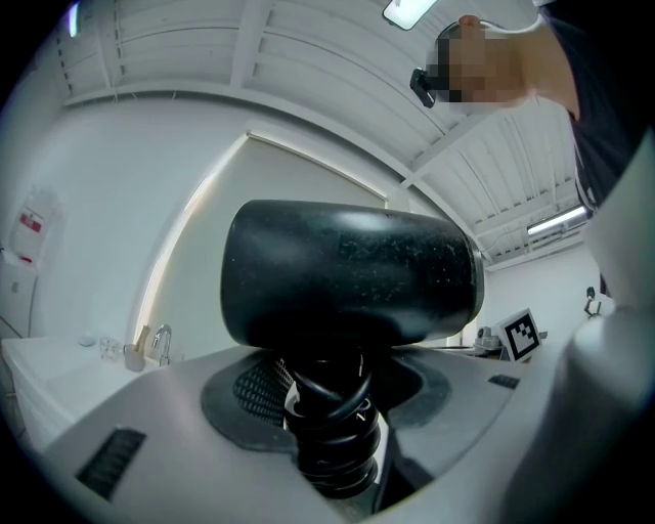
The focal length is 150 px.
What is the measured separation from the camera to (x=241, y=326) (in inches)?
2.82

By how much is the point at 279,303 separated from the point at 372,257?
0.047 metres

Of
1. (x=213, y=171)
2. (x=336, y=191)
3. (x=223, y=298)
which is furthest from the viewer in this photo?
(x=336, y=191)

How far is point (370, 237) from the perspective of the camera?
71 millimetres

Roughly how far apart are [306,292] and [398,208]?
1821 millimetres

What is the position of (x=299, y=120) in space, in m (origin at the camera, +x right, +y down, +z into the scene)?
(-0.299, -1.466, 1.258)

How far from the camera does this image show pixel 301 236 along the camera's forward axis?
69 millimetres

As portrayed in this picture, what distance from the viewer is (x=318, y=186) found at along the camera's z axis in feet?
4.433

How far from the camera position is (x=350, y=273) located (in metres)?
0.068

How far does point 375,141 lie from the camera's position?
4.712 feet

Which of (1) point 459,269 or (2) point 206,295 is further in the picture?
(2) point 206,295

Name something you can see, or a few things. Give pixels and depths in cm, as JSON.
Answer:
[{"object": "hair dryer", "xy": [348, 271], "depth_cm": 6.8}]

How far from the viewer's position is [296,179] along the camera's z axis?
4.137 ft

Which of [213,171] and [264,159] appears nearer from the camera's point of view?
[213,171]

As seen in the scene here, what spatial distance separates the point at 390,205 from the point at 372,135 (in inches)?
32.25

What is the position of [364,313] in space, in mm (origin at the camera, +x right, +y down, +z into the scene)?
(17, 25, 70)

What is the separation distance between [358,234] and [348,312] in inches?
1.45

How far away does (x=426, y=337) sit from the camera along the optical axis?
80mm
